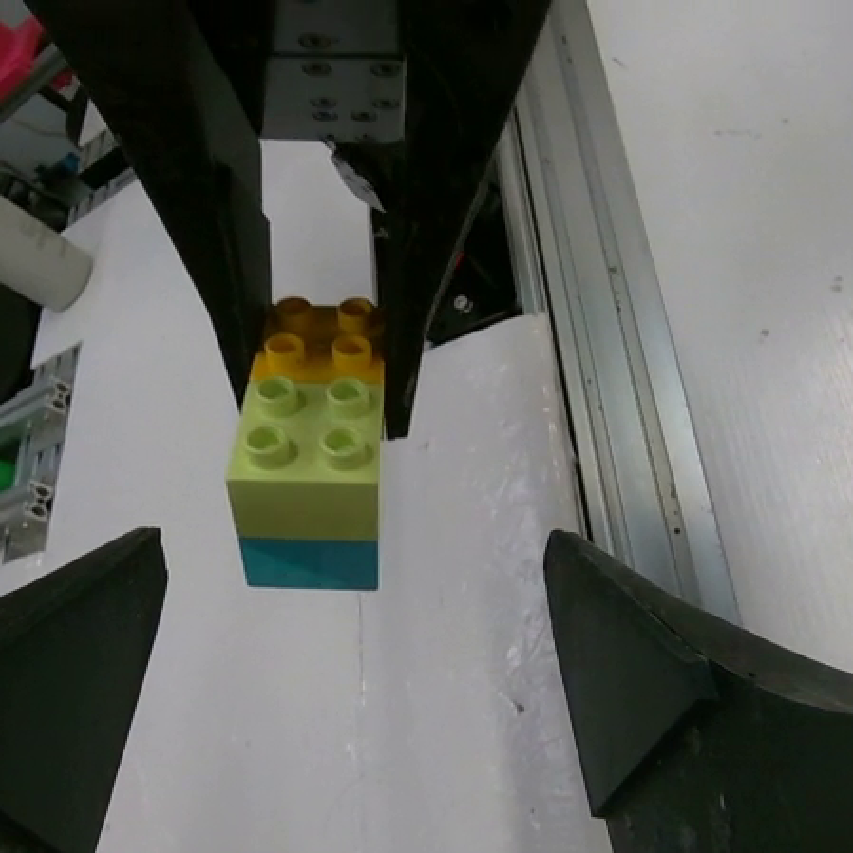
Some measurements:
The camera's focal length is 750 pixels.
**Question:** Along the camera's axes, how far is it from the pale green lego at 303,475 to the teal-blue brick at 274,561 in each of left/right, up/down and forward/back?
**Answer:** 0.3 in to the left / 0.8 in down / 0.7 in forward

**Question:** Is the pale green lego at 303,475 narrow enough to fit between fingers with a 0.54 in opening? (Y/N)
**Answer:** N

